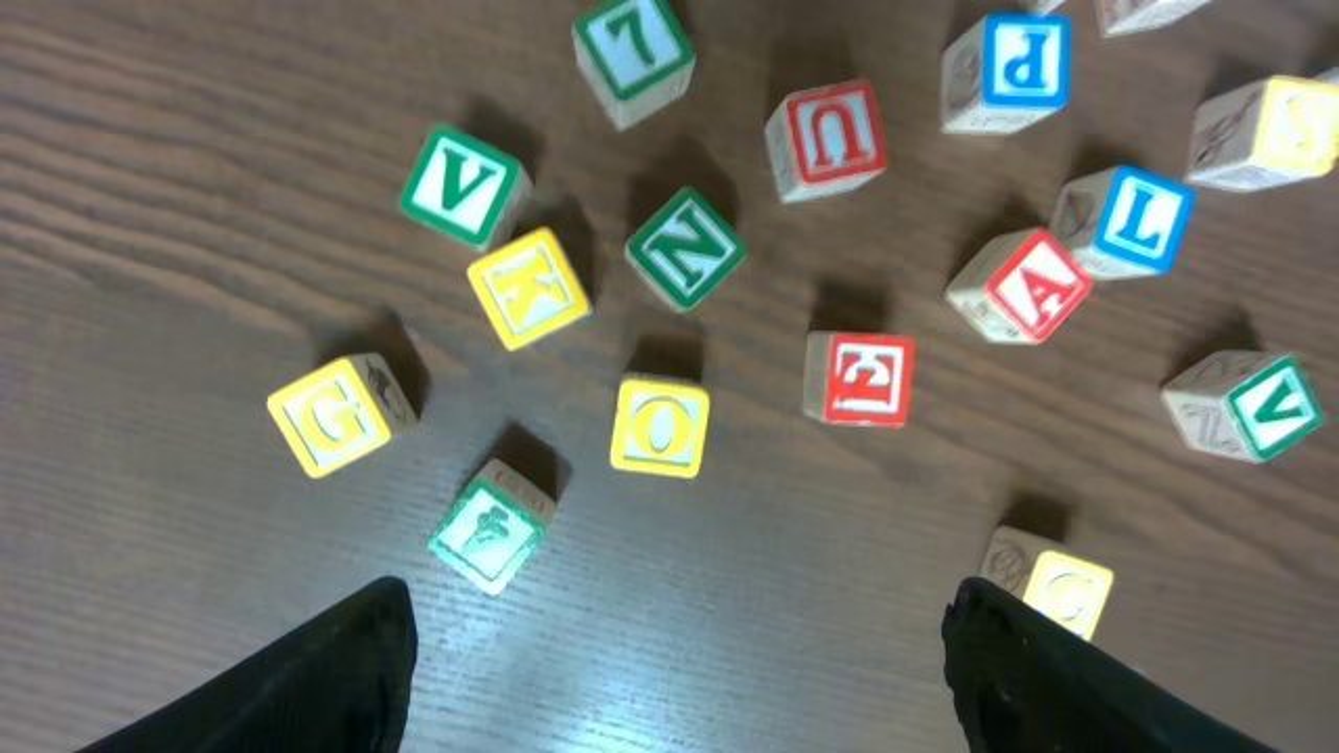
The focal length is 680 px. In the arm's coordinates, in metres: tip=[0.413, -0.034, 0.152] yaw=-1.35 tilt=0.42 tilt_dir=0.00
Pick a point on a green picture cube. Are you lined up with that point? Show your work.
Green picture cube: at (685, 252)
Spot straight below the gripper: (632, 459)
Error right in the picture ≈ 0.015 m
Error up in the picture ≈ 0.068 m
Picture right, in the arm's axes = (cos(yaw), sin(yaw)) = (cos(-1.35), sin(-1.35)) = (0.219, -0.976)
Picture up, in the arm's axes = (-sin(yaw), cos(yaw)) = (0.976, 0.219)
Move = error right × picture right + error up × picture up = 0.015 × (0.219, -0.976) + 0.068 × (0.976, 0.219) = (0.070, 0.000) m
Goal = tip + move = (0.413, -0.034) + (0.070, 0.000) = (0.483, -0.034) m
Length of the move = √(0.070² + 0.000²) = 0.070 m
Lined up (within 0.02 m)? 0.070 ≥ 0.02, so no
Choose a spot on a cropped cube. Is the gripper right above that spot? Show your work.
Cropped cube: at (1243, 406)
Spot straight below the gripper: (632, 459)
Error right in the picture ≈ 0.216 m
Error up in the picture ≈ 0.019 m
Picture right, in the arm's axes = (cos(yaw), sin(yaw)) = (cos(-1.35), sin(-1.35)) = (0.219, -0.976)
Picture up, in the arm's axes = (-sin(yaw), cos(yaw)) = (0.976, 0.219)
Move = error right × picture right + error up × picture up = 0.216 × (0.219, -0.976) + 0.019 × (0.976, 0.219) = (0.066, -0.207) m
Goal = tip + move = (0.413, -0.034) + (0.066, -0.207) = (0.479, -0.241) m
Length of the move = √(0.066² + (-0.207)²) = 0.217 m
Lined up (within 0.02 m)? 0.217 ≥ 0.02, so no
